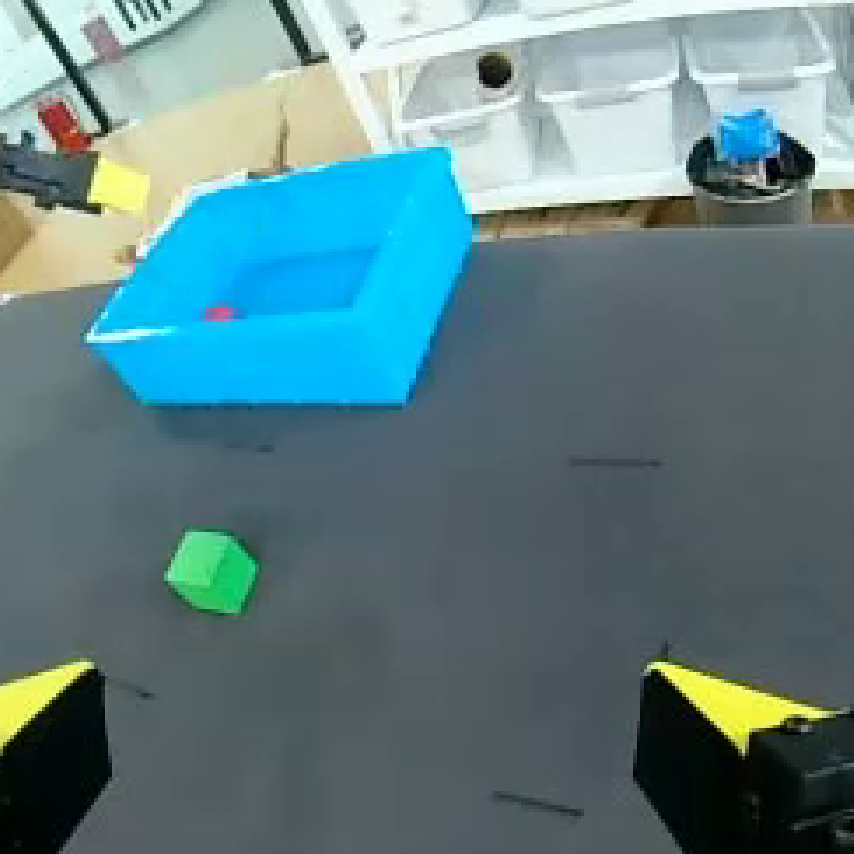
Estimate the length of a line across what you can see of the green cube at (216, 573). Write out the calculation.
Physical size ≈ 4.2 cm
Edge pixels: (177, 554), (252, 591)
Size in pixels = √((252 − 177)² + (591 − 554)²) = 84 px
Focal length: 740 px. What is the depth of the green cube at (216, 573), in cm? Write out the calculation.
Depth = focal length × physical size / size in pixels = 740 × 4.2 / 84 = 37.0 cm
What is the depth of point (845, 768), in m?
0.07
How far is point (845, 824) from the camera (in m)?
0.07
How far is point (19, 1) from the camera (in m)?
3.44
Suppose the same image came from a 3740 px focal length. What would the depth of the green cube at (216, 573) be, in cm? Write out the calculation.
Depth = focal length × physical size / size in pixels = 3740 × 4.2 / 84 = 187.0 cm
